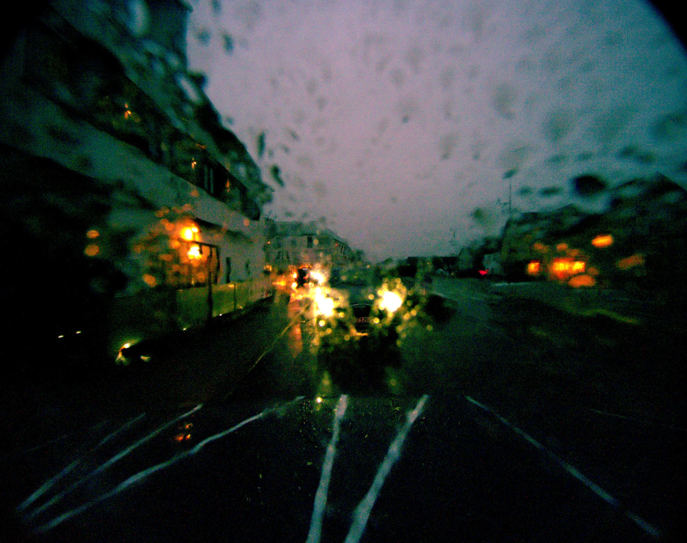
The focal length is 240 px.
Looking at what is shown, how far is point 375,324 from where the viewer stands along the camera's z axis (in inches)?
187

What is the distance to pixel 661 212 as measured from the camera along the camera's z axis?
2743 cm

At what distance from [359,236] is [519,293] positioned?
1304cm

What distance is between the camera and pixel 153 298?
6579mm

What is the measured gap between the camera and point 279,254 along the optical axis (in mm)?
55211

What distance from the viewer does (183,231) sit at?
842cm

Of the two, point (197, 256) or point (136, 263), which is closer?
point (136, 263)

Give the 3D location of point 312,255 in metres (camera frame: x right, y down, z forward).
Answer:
(-7.20, -4.14, 53.82)

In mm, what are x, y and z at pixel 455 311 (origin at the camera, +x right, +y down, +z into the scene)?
(3867, 1286, 8436)

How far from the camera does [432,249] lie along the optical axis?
8628 millimetres

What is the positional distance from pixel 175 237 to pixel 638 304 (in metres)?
16.3

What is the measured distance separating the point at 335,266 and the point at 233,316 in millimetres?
54658

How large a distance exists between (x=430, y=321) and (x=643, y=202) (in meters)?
38.0

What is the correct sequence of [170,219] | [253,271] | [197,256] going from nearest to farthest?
1. [170,219]
2. [197,256]
3. [253,271]

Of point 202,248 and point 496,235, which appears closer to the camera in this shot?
point 202,248

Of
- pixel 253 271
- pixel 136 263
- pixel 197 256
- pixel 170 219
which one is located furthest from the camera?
pixel 253 271

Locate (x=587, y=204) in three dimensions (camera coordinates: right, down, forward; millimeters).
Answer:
(34683, -9980, 34492)

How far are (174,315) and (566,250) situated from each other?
43.5 meters

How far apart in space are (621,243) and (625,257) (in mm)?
1615

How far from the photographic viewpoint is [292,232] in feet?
179

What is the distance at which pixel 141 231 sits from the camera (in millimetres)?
6554

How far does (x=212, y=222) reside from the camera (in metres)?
10.3

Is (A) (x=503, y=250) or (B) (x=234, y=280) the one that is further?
(A) (x=503, y=250)
